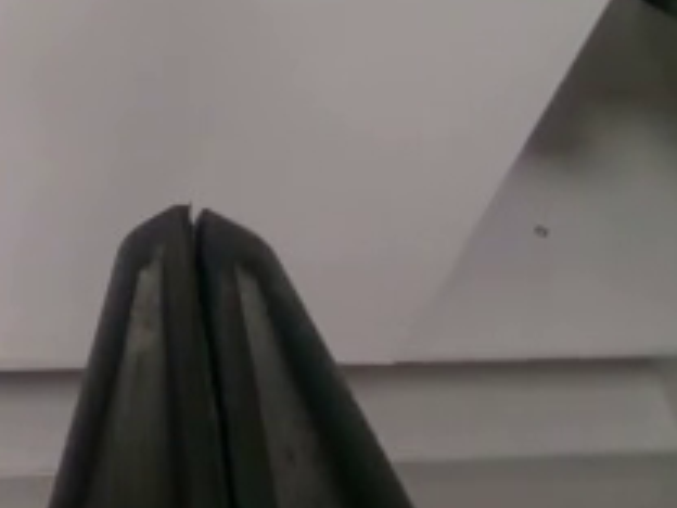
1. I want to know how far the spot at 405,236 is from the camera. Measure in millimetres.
Approx. 446 millimetres.
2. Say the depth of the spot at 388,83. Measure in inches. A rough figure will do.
Approx. 15 inches.
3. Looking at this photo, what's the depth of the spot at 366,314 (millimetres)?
Approx. 488 millimetres.
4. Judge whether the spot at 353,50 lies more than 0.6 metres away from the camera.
No.
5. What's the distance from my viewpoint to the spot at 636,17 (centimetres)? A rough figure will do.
Approx. 71 centimetres.
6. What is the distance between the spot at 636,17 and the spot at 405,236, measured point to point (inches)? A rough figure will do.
Approx. 13 inches.
